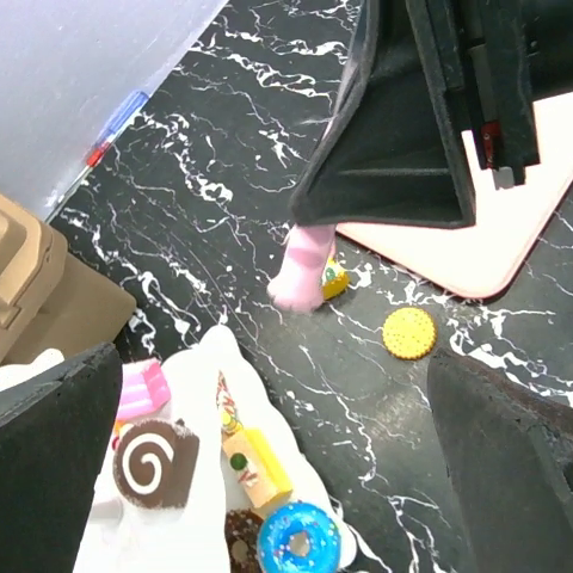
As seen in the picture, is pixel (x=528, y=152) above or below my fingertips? Above
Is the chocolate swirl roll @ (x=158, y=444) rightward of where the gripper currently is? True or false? False
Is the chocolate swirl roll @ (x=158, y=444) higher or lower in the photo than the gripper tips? Lower
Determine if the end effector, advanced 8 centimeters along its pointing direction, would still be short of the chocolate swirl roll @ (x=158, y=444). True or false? False
